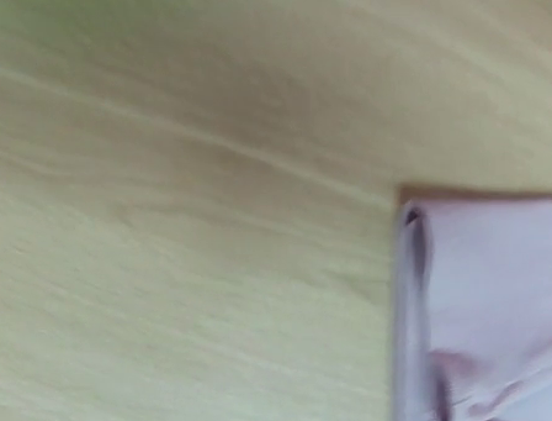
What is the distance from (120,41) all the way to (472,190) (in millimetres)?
179

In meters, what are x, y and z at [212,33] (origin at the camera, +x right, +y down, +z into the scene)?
(-0.029, -0.078, 0.220)

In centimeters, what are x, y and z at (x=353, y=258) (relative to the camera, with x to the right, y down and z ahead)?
(3.4, 2.1, 22.6)

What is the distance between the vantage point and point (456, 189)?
0.780 ft

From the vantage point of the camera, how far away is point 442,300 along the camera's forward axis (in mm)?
232

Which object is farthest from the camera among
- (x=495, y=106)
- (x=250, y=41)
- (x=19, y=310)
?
(x=495, y=106)

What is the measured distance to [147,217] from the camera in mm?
210

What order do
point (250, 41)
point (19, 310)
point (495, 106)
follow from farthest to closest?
point (495, 106) → point (250, 41) → point (19, 310)

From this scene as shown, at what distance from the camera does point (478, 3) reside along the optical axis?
0.249m

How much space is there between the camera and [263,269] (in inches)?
8.58

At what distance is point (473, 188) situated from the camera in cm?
23.9

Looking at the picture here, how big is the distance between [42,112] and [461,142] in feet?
0.641

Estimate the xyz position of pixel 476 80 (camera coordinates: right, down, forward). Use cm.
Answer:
(10.1, -6.6, 24.4)

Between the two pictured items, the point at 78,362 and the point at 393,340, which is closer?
the point at 78,362

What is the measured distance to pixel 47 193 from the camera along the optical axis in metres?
0.203

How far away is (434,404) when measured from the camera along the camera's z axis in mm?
228

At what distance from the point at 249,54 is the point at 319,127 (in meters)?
0.045

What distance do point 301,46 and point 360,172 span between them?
0.208 ft

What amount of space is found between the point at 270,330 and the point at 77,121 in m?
0.121

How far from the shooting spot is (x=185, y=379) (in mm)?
208

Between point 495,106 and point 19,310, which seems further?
point 495,106

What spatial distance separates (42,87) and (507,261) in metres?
0.235
